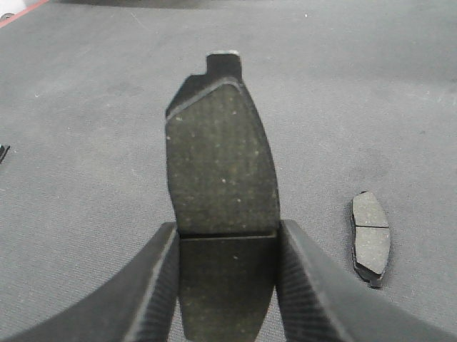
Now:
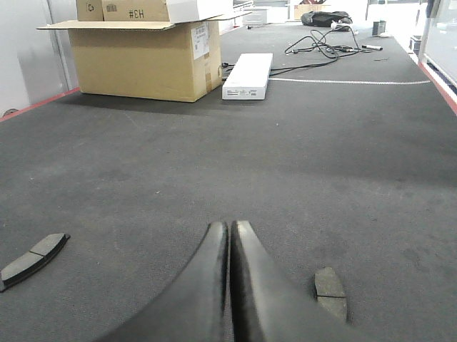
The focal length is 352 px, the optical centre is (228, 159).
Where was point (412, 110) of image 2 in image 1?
out of view
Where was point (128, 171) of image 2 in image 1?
[138, 83]
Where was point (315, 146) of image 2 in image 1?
[352, 42]
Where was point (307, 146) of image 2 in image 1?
[342, 42]
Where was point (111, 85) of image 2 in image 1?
out of view
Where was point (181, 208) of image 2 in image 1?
hidden
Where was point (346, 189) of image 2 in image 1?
[389, 96]
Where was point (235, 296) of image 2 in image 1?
on the gripper
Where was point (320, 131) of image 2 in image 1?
[357, 22]
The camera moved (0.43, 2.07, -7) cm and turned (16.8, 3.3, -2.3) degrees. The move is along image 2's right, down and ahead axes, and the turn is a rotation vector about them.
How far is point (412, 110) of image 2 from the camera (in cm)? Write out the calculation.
In image 1: out of view, so can't triangulate
Depth: about 99.5 cm
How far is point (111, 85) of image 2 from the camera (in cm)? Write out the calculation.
In image 1: out of view, so can't triangulate
Depth: about 121.8 cm
